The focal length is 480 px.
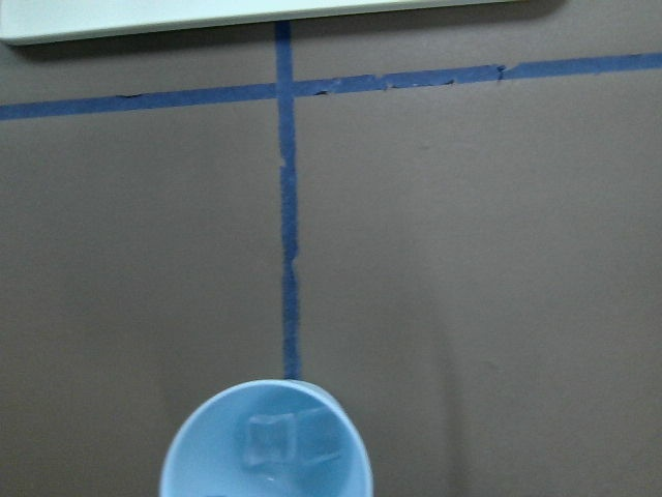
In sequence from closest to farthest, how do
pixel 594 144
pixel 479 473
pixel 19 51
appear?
1. pixel 479 473
2. pixel 594 144
3. pixel 19 51

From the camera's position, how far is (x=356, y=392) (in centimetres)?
25.8

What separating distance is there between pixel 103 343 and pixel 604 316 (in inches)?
10.85

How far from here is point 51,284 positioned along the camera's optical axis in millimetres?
276

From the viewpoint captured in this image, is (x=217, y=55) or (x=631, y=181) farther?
(x=217, y=55)

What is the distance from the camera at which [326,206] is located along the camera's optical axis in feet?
0.895

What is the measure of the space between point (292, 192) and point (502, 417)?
167 millimetres

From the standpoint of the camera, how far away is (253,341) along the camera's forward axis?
10.43 inches

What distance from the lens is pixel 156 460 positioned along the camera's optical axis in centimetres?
25.9

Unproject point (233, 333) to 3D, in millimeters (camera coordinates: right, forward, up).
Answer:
(-55, 266, -48)

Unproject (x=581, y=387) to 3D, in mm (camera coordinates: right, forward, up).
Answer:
(132, 252, -74)

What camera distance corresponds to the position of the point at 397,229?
269mm

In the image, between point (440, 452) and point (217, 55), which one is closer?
point (440, 452)

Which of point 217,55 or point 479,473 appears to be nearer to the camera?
point 479,473

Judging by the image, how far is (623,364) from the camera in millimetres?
253

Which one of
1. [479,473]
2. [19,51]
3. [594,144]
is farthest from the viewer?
[19,51]

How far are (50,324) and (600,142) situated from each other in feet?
1.079

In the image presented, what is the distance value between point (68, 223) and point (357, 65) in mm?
193

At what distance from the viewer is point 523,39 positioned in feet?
0.919

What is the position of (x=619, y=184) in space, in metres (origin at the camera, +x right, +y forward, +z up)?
(0.160, 0.266, 0.035)

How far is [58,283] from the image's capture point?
0.904 feet

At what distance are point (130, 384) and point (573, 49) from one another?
1.040 feet

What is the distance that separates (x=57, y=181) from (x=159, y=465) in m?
0.174
